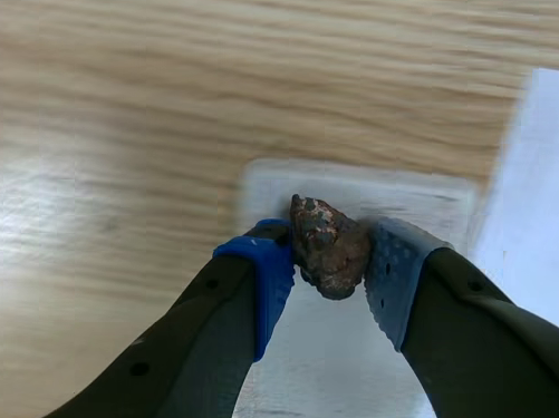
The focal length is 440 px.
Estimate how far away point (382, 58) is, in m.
0.107
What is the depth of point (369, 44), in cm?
10.6
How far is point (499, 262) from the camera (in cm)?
13.1
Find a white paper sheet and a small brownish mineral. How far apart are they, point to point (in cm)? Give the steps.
White paper sheet: at (552, 249), depth ≈ 12.8 cm
Small brownish mineral: at (329, 243), depth ≈ 12.7 cm
Offset across the image ≈ 6.6 cm
Depth offset = 12.8 - 12.7 = 0.1 cm
Straight-line distance = sqrt(offset across the image^2 + depth offset^2) = sqrt(6.6^2 + 0.1^2) = 6.6 cm
